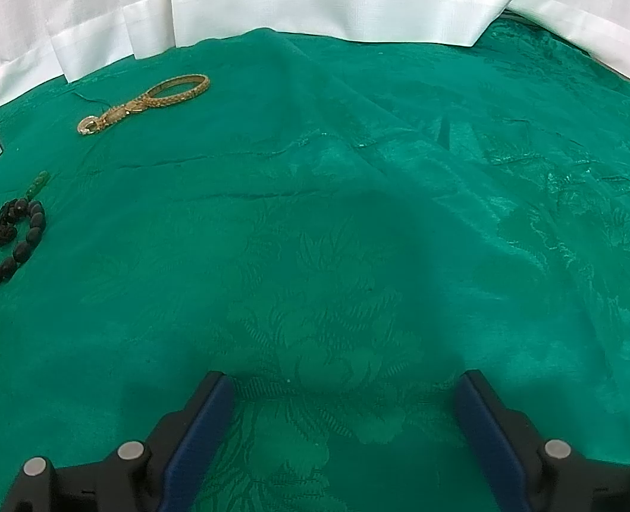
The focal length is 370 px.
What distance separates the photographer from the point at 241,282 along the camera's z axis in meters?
0.148

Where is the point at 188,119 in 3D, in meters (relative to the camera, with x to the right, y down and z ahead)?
(-0.103, -0.111, 0.269)

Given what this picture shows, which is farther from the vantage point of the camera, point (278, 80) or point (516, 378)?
point (278, 80)

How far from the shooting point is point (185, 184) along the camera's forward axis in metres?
0.202

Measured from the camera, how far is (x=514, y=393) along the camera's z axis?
10.6 centimetres

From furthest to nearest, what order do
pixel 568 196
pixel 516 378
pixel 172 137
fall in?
pixel 172 137 → pixel 568 196 → pixel 516 378

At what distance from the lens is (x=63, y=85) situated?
45.5 centimetres

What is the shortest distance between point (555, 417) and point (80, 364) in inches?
7.17

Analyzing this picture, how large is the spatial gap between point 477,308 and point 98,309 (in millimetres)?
161

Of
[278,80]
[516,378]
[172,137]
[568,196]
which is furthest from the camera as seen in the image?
[278,80]

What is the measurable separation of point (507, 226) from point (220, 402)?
0.147 meters

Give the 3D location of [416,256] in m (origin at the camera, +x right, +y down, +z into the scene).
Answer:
(0.043, 0.000, 0.150)

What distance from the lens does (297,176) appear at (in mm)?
193

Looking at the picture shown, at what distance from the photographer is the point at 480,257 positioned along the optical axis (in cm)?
14.8

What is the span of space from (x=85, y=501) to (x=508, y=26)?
1.961ft

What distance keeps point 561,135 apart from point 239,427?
284 mm

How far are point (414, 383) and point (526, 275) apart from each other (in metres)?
0.073

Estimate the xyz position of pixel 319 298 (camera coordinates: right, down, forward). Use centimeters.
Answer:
(0.2, 1.6, 14.0)

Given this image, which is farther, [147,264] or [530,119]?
[530,119]

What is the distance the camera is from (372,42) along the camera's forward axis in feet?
1.274

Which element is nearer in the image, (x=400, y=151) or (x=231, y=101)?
(x=400, y=151)

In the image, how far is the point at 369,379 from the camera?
11.6 centimetres

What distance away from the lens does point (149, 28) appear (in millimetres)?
420
